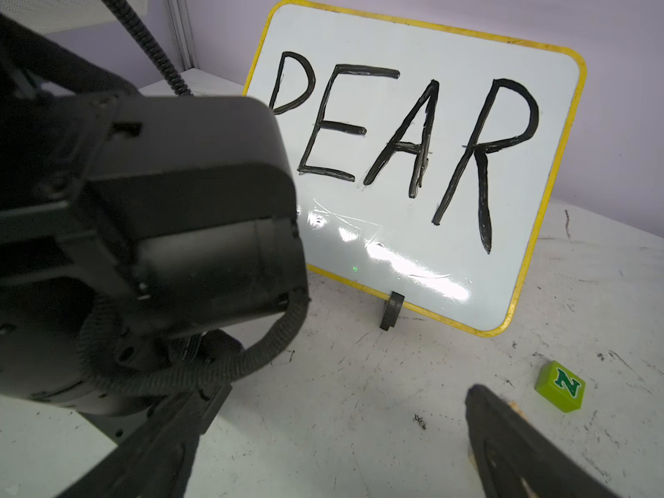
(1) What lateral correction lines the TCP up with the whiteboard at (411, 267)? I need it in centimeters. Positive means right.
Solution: +8
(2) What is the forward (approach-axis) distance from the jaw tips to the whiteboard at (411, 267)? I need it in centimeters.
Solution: 19
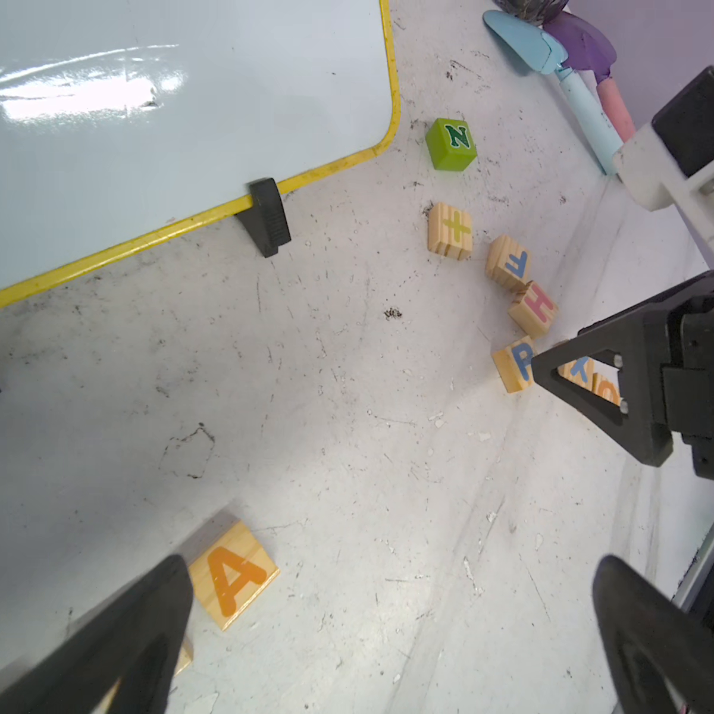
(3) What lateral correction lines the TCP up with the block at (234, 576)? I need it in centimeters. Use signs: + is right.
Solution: -7
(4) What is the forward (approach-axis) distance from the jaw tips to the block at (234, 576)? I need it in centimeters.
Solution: 5
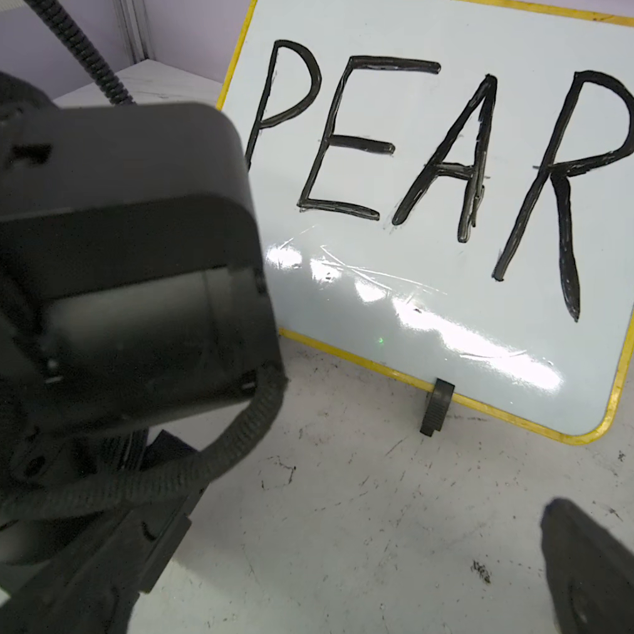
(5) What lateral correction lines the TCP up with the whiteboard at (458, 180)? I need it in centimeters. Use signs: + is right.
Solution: +9
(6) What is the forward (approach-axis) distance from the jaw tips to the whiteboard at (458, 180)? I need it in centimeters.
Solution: 25
